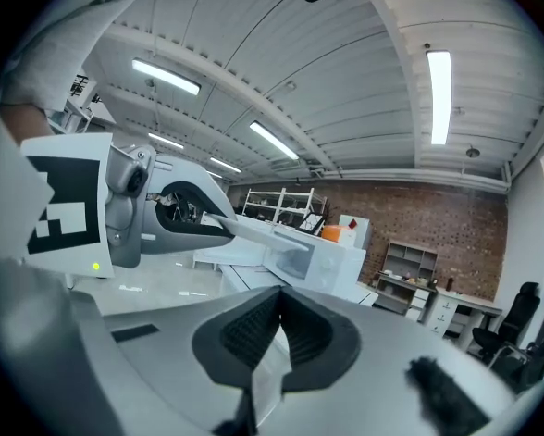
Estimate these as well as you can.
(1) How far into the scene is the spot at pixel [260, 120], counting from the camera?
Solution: 232 cm
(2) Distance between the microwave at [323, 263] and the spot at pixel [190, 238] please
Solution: 44 cm
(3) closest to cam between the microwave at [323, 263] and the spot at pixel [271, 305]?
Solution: the spot at pixel [271, 305]
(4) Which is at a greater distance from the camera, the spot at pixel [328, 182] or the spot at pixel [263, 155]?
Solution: the spot at pixel [263, 155]
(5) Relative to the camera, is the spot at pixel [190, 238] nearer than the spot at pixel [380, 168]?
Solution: yes
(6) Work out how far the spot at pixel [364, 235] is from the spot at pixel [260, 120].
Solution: 275 cm
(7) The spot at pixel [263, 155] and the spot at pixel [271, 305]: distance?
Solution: 408 cm
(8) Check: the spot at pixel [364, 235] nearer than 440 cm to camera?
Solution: yes
